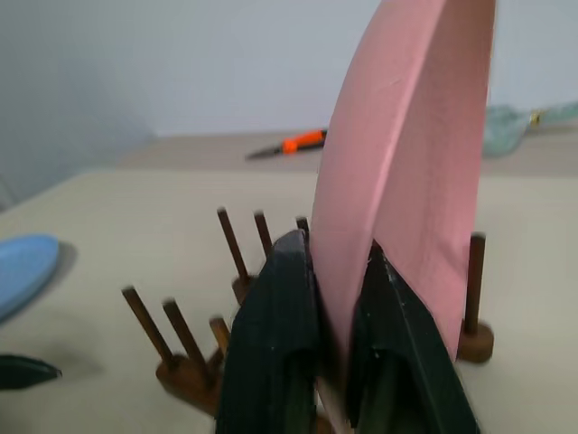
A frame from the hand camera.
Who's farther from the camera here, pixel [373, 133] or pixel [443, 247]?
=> Pixel [443, 247] is farther.
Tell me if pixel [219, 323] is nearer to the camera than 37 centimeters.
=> Yes.
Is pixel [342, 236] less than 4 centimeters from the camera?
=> No.
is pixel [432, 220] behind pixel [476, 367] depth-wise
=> No.
